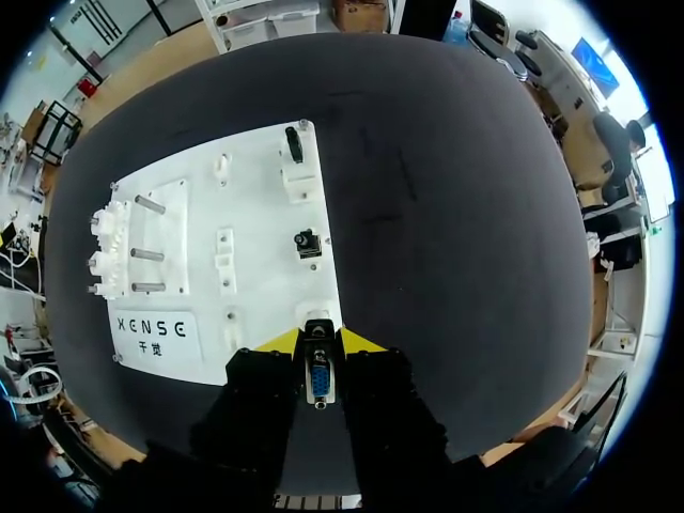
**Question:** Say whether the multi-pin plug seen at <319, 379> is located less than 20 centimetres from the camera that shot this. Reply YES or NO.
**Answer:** YES

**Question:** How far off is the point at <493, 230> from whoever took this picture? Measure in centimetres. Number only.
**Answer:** 20

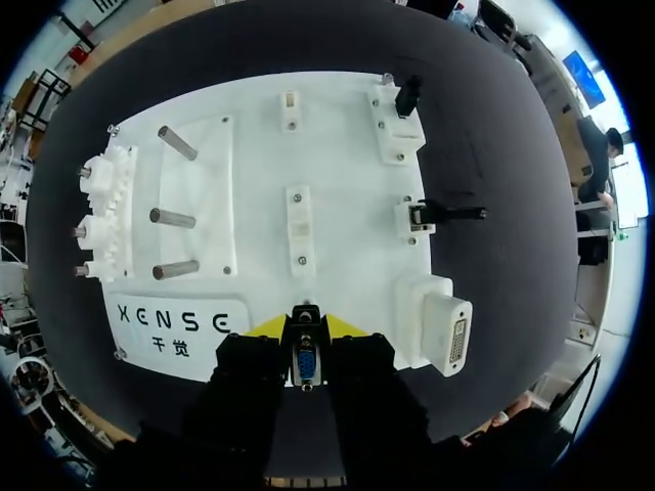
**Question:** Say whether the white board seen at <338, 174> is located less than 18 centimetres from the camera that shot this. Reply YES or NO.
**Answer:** YES

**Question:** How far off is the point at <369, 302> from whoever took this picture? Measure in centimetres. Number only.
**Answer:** 14

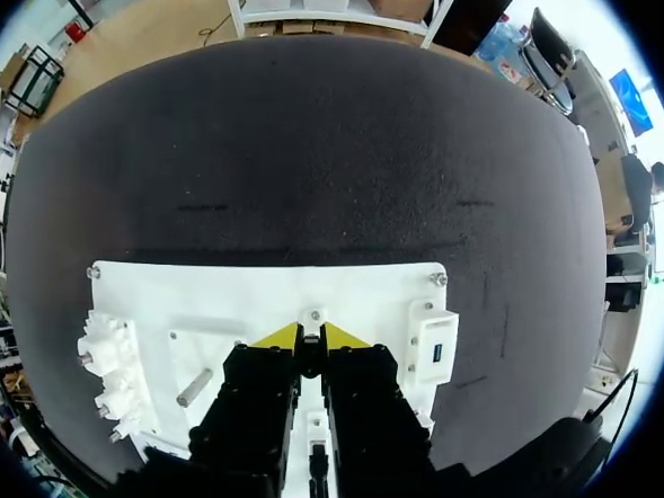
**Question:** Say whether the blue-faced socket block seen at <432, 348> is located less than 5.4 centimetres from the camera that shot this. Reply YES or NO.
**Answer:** NO

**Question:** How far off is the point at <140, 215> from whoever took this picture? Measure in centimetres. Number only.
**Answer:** 14

